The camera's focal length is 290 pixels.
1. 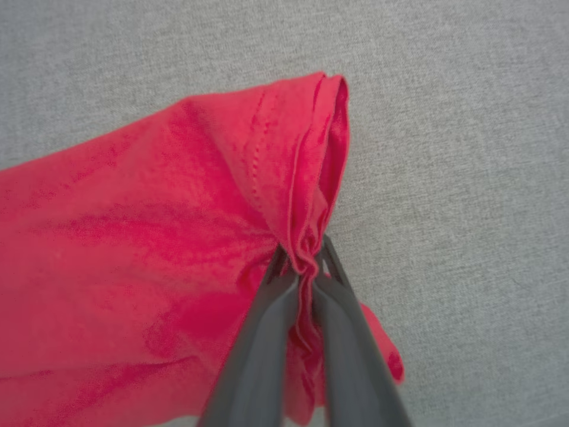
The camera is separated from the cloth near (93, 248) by 5.1 inches.
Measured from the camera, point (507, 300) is 5.2 inches away.
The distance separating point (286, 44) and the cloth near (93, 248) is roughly 5.3 inches.
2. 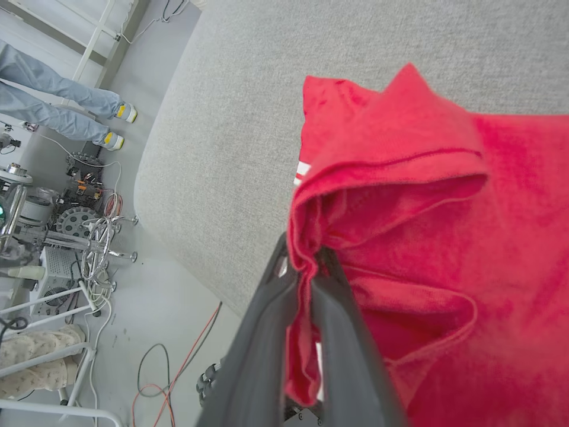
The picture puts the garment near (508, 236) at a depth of 4.6 inches.
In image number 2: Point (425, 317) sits 4.8 inches from the camera.
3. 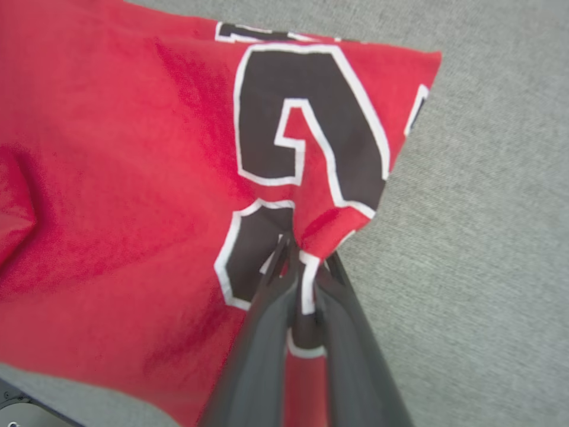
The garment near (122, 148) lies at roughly 4.7 inches from the camera.
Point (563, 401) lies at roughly 4.8 inches from the camera.
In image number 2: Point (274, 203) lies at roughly 8.9 inches from the camera.
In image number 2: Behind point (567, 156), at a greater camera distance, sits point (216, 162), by 7.5 inches.
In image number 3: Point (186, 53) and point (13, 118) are 3.3 inches apart.
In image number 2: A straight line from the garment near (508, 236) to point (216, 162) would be 9.9 inches long.
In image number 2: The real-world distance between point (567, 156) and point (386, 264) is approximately 3.3 inches.
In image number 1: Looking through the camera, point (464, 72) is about 5.7 inches away.
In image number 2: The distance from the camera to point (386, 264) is 5.1 inches.
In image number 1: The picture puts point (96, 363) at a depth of 4.9 inches.
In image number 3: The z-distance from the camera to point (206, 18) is 5.2 inches.
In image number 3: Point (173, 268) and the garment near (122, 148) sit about 2.1 inches from each other.
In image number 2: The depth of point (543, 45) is 4.9 inches.
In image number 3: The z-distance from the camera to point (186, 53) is 4.5 inches.
